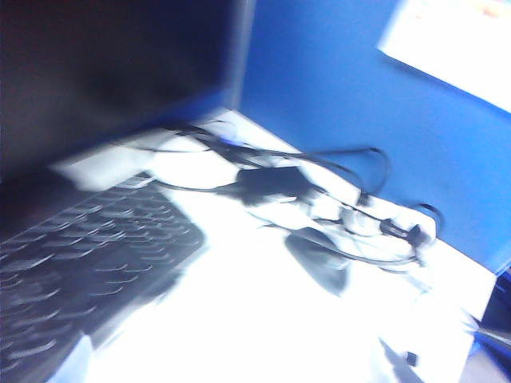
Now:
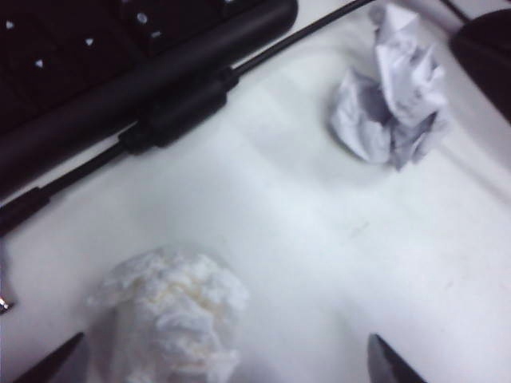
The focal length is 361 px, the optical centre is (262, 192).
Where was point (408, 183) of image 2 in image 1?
[258, 300]
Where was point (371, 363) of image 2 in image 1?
on the gripper
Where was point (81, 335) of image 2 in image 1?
on the gripper
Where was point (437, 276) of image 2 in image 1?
[269, 334]
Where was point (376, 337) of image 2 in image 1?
on the gripper
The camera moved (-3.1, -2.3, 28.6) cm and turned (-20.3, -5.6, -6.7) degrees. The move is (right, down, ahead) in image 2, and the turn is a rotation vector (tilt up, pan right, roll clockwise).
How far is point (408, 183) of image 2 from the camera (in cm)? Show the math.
Match in image 1: (258, 300)
Lens distortion: small
With the camera's turn undone = (258, 300) rotated by (20.3, 5.6, 6.7) degrees = (288, 170)
Shift in x = 288 − 408 = -120 px
Pixels from centre = 288 − 262 = 26 px
Depth = (focal length × move right − pixels from centre × move ahead) ÷ shift = (361 × (-3.1) − 26 × 28.6) ÷ (-120) = (-1119.1 − 743.6) ÷ (-120) = -1862.7 ÷ (-120) = 15.5 cm
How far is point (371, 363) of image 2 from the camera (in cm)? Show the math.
Match in image 1: it moves with the camera, so can't triangulate
Depth ≈ 9.2 cm
